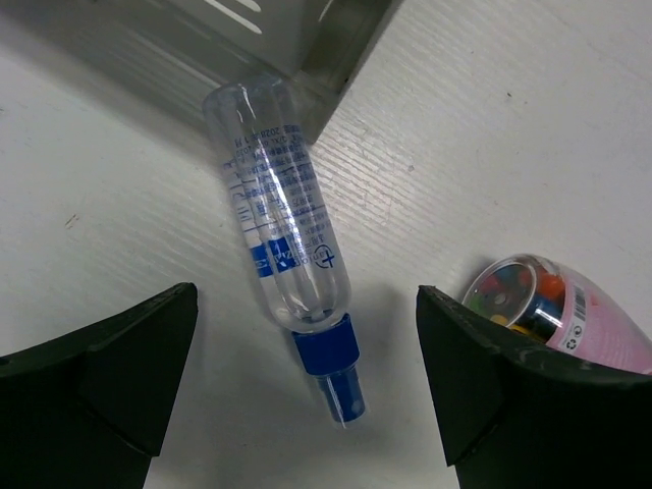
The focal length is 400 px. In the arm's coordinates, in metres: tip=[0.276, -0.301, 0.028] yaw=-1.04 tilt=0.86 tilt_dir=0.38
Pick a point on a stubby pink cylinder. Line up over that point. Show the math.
Stubby pink cylinder: pixel (555, 311)
Spot straight below the gripper: (304, 293)
Error right in the picture ≈ 0.081 m
Error up in the picture ≈ -0.004 m
Picture right, in the arm's axes = (cos(yaw), sin(yaw)) = (cos(-1.04), sin(-1.04)) = (0.506, -0.862)
Picture up, in the arm's axes = (-sin(yaw), cos(yaw)) = (0.862, 0.506)
Move = error right × picture right + error up × picture up = 0.081 × (0.506, -0.862) + (-0.004) × (0.862, 0.506) = (0.038, -0.072) m
Target = tip + move = (0.276, -0.301) + (0.038, -0.072) = (0.314, -0.373) m
Distance to move = √(0.038² + (-0.072)²) = 0.081 m
Lined up before moving (within 0.02 m)? 0.081 ≥ 0.02, so no
